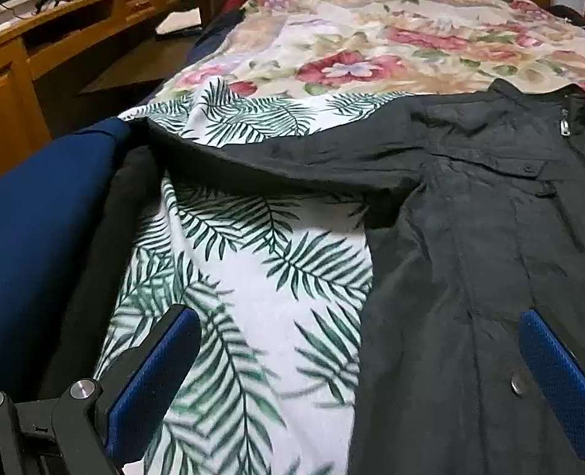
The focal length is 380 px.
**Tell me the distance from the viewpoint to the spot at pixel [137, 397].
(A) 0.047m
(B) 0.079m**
B

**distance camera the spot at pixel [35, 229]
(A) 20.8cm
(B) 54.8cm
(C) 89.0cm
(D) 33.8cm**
A

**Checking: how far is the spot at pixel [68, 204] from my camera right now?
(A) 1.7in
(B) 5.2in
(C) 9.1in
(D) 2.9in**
C

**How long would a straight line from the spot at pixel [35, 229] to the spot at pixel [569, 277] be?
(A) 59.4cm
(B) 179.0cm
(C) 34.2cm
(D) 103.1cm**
C

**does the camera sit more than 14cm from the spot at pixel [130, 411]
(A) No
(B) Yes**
A

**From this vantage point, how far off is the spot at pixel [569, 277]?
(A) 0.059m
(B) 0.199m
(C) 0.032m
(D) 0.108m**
B

